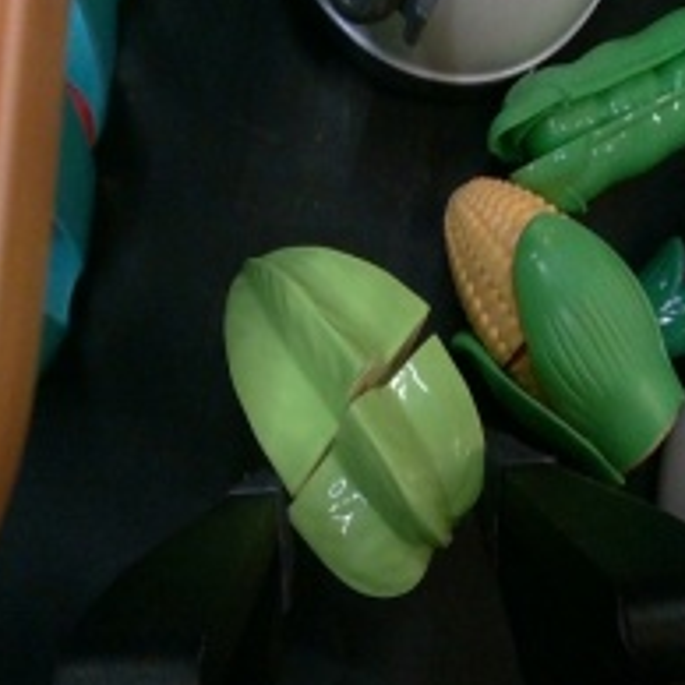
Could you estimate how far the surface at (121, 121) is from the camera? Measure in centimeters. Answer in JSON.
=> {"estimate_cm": 17.6}
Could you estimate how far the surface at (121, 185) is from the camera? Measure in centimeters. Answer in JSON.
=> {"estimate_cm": 17.5}
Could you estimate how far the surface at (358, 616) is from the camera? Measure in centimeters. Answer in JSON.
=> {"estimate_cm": 17.1}
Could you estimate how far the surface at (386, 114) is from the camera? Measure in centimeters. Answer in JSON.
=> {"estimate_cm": 18.0}
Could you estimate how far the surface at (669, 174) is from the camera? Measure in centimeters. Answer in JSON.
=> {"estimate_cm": 18.3}
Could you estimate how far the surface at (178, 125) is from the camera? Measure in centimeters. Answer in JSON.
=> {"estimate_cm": 17.7}
